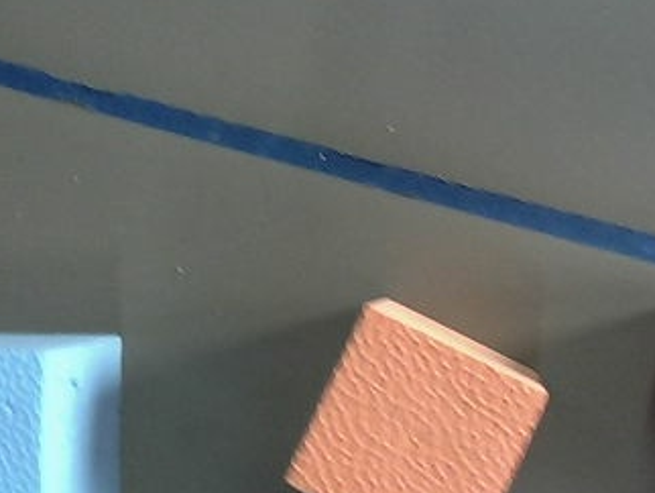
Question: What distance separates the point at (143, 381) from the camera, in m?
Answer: 0.360m from the camera.

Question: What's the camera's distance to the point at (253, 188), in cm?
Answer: Approximately 35.6cm.

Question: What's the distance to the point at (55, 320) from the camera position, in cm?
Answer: Its depth is about 36.6cm.

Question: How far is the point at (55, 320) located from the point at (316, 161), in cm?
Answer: About 11.6cm apart.

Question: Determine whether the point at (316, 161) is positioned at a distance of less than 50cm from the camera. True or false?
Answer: true

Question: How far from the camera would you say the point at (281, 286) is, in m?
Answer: 0.353m.

